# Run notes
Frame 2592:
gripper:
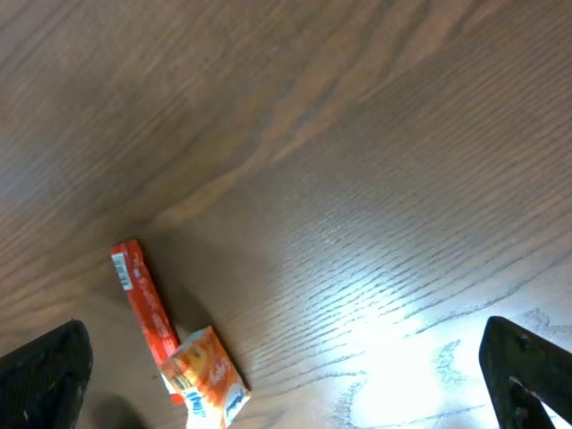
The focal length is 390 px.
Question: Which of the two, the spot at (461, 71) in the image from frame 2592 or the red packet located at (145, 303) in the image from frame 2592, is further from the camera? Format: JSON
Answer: {"result": "red packet located at (145, 303) in the image from frame 2592"}

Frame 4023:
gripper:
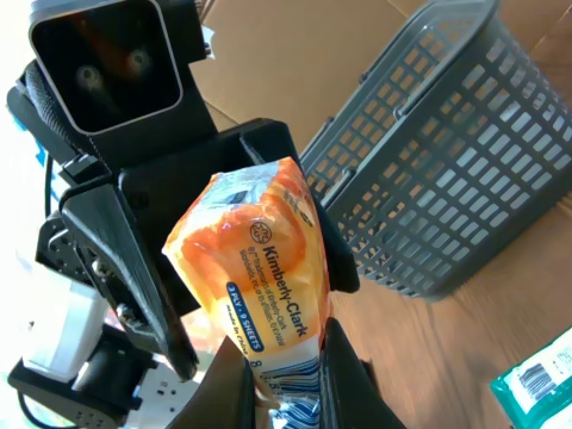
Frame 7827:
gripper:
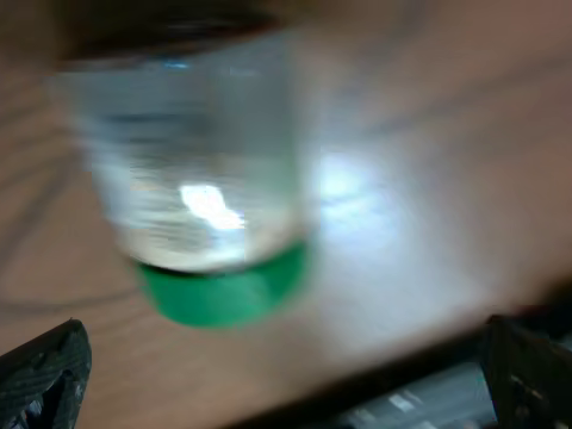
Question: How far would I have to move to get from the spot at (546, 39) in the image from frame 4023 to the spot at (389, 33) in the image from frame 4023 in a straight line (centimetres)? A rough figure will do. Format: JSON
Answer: {"result_cm": 32}

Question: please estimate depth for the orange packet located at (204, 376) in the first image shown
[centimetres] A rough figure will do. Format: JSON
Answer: {"result_cm": 30}

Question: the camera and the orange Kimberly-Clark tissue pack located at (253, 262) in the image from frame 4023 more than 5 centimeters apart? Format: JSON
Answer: {"result": true}

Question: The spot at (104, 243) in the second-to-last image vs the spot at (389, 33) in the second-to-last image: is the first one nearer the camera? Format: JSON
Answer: {"result": true}

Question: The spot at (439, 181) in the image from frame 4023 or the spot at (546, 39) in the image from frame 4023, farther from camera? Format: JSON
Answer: {"result": "spot at (546, 39) in the image from frame 4023"}

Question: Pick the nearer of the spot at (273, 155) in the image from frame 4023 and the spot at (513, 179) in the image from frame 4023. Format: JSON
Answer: {"result": "spot at (273, 155) in the image from frame 4023"}

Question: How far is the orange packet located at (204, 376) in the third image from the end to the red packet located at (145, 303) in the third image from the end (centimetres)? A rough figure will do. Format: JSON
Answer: {"result_cm": 9}

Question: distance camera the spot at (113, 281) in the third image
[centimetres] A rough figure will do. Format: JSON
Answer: {"result_cm": 19}

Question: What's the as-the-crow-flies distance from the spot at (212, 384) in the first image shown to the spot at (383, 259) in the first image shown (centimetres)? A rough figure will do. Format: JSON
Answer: {"result_cm": 16}

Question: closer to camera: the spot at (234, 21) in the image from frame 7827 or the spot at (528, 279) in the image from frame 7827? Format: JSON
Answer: {"result": "spot at (234, 21) in the image from frame 7827"}

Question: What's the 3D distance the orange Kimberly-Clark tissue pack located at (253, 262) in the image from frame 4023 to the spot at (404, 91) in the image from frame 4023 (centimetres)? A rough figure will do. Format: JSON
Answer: {"result_cm": 74}

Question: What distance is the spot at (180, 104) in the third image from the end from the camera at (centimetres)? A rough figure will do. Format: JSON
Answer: {"result_cm": 30}

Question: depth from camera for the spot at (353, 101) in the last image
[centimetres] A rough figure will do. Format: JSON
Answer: {"result_cm": 16}

